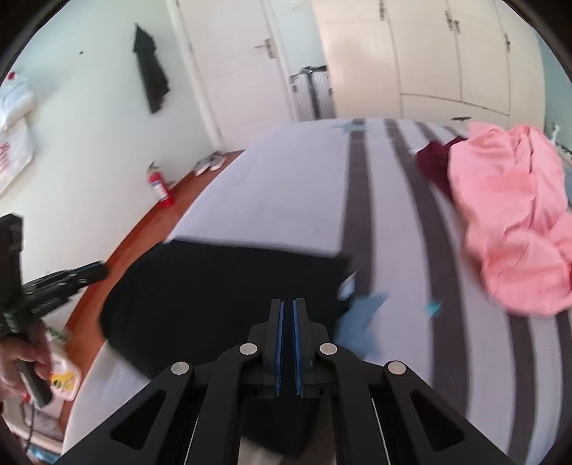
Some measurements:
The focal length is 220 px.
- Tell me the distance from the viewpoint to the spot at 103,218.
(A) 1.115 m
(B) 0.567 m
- (A)
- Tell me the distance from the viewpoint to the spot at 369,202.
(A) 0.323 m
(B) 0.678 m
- (A)
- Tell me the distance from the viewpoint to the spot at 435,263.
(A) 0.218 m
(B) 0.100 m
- (A)
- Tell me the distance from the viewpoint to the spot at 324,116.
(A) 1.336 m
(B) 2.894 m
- (A)
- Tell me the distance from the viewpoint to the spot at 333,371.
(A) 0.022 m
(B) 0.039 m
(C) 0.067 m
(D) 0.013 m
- (C)
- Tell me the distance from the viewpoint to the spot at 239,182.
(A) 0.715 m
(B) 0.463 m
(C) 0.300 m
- (B)
